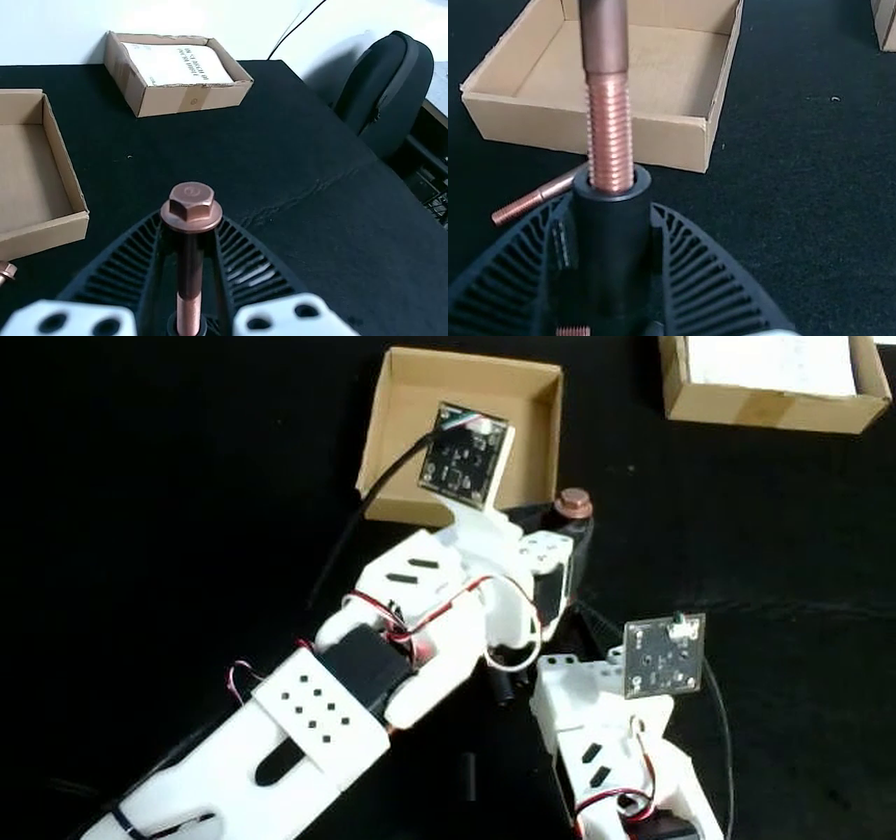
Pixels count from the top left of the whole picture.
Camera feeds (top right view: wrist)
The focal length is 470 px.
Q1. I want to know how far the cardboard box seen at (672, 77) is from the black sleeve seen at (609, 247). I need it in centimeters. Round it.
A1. About 25 cm

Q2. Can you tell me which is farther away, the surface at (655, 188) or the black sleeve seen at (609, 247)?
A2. The surface at (655, 188)

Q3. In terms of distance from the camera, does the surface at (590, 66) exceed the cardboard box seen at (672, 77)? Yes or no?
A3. No

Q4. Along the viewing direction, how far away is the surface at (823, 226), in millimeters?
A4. About 264 mm

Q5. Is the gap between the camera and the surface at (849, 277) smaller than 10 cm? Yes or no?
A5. No

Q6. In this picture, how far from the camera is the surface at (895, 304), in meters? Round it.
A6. About 0.23 m

